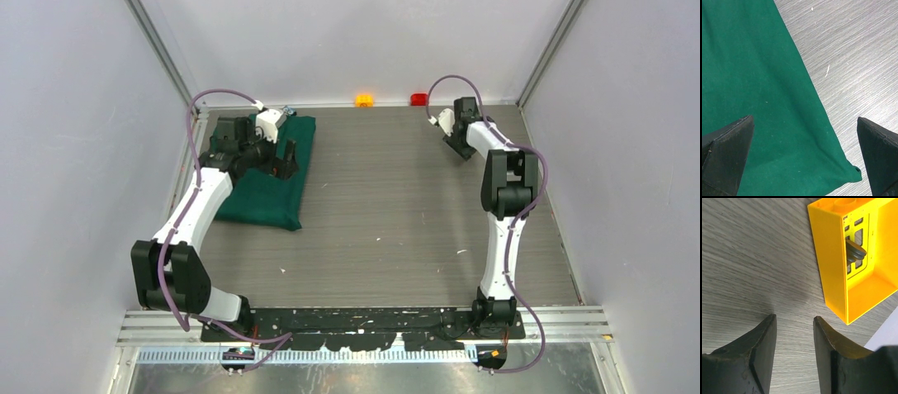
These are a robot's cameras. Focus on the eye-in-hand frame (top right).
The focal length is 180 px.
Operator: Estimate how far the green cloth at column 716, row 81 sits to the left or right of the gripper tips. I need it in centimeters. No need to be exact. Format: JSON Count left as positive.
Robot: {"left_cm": 13}
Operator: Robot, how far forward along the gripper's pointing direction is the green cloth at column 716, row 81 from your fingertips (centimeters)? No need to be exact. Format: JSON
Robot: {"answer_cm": 10}
